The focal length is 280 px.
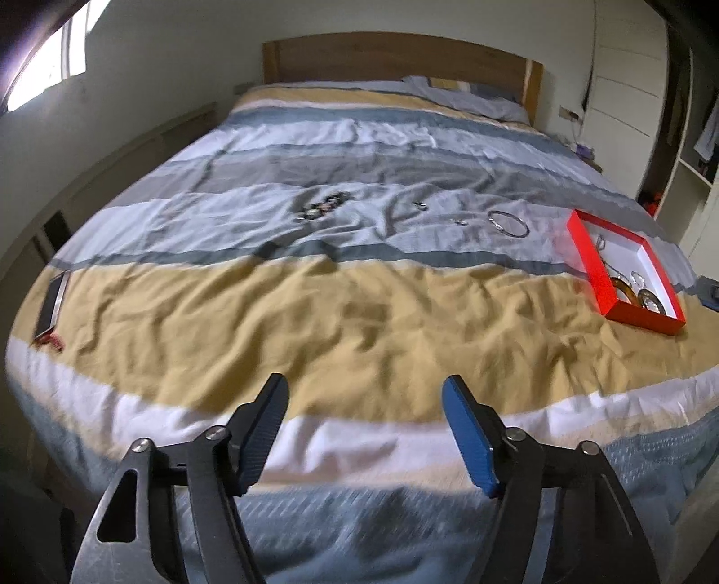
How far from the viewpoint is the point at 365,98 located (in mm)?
1094

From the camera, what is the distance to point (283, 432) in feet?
0.581

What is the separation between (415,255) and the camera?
1.007ft

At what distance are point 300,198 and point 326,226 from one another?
0.087m

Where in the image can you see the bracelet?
(321, 207)

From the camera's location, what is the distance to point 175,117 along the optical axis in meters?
1.105

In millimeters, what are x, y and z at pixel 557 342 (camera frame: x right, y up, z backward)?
(183, -34, -218)

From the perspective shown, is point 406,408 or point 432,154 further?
point 432,154

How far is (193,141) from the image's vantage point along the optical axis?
1.377 meters

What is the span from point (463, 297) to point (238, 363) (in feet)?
0.709

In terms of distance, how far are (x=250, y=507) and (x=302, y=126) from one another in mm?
958

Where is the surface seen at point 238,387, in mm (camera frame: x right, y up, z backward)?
(-103, -66, -202)

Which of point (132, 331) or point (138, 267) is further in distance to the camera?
point (138, 267)

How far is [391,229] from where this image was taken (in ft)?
1.111

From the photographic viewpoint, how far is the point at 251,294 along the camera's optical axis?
260 millimetres

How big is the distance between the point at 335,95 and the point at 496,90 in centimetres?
103.4

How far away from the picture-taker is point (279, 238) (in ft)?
1.044

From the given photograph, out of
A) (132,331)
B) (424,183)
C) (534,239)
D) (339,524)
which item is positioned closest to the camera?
(339,524)

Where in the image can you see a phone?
(52, 306)
